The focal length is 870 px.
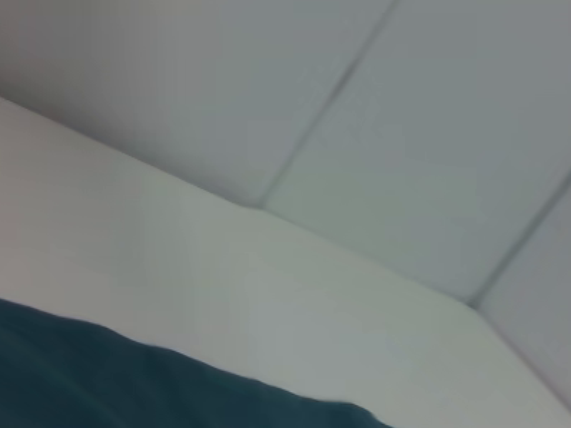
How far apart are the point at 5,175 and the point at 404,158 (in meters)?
0.502

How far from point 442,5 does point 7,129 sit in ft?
1.554

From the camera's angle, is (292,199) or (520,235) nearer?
(292,199)

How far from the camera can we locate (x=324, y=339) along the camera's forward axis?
0.762m

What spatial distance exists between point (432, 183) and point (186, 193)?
33.0 centimetres

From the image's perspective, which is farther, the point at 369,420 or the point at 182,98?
the point at 182,98

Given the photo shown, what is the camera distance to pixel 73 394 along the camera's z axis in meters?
0.466

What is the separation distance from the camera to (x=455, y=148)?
1044mm

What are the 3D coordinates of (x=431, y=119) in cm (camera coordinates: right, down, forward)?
(16.9, -10.9, 101.1)

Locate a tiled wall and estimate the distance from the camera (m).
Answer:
(408, 47), 0.955 m

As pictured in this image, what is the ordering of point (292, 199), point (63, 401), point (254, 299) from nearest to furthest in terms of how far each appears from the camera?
point (63, 401) < point (254, 299) < point (292, 199)

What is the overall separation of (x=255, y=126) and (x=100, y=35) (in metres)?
0.192

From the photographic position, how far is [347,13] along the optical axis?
0.909 meters

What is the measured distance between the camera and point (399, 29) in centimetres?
93.9

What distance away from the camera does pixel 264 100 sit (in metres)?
0.926

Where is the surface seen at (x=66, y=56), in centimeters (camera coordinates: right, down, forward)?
(-20.8, -15.0, 83.5)

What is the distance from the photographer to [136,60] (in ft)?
2.818

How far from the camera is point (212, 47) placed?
0.878 metres
